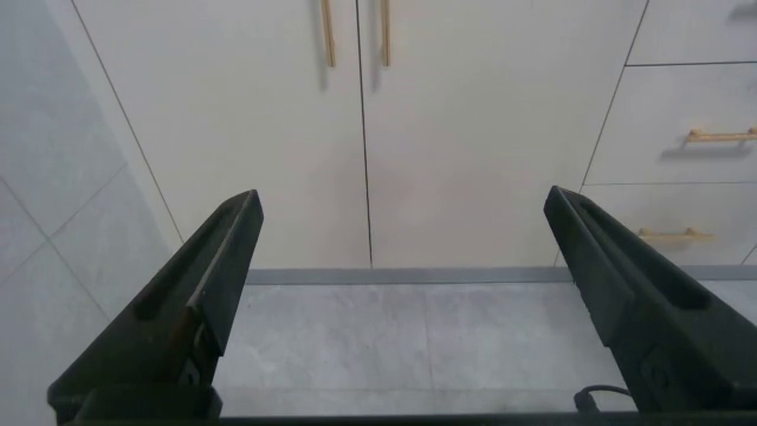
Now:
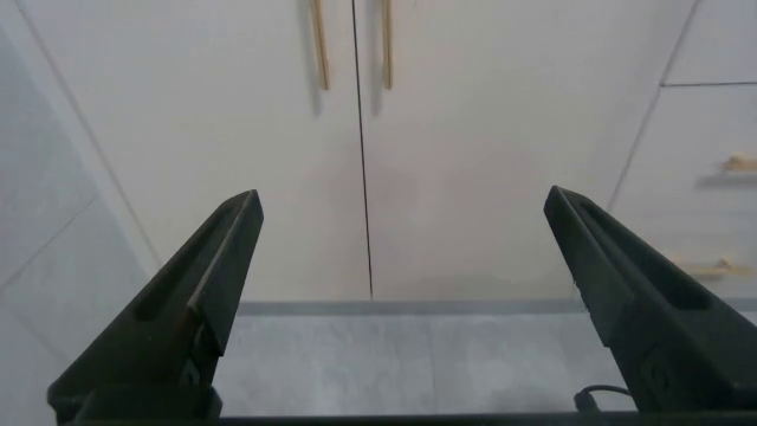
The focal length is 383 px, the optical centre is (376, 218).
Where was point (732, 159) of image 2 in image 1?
[691, 132]
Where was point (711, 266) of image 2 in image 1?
[678, 235]
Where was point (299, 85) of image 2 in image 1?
[308, 64]
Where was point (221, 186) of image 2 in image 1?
[237, 156]
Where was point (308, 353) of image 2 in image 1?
[312, 317]
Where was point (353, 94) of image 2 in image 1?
[355, 71]
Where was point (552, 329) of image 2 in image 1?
[537, 297]
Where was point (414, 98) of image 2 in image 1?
[409, 76]
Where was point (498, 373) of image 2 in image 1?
[487, 334]
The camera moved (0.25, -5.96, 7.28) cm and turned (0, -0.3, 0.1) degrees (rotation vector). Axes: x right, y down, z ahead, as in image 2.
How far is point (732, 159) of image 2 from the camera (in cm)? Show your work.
Match in image 1: (691, 132)
Lens distortion: too large to triangulate
Depth by eye ~ 60.2 cm
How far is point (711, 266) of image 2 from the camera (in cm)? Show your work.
Match in image 1: (678, 235)
Lens distortion: too large to triangulate
Depth by eye ~ 76.4 cm
